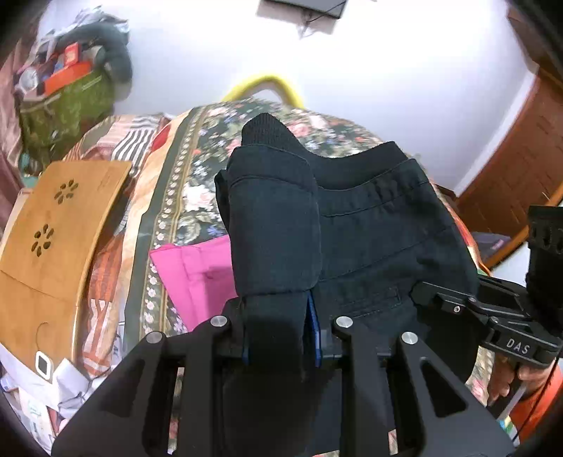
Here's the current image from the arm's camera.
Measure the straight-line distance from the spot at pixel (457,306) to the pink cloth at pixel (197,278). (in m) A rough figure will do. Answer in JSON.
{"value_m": 0.30}
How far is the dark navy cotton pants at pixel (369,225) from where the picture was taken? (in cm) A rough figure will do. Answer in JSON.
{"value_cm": 16}
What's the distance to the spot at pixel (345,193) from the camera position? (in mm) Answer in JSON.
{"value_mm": 167}
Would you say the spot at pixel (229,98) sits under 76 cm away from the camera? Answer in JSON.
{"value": false}
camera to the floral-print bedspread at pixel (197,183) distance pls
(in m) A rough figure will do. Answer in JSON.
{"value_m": 0.36}
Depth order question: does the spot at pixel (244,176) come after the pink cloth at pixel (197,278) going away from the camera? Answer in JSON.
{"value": false}
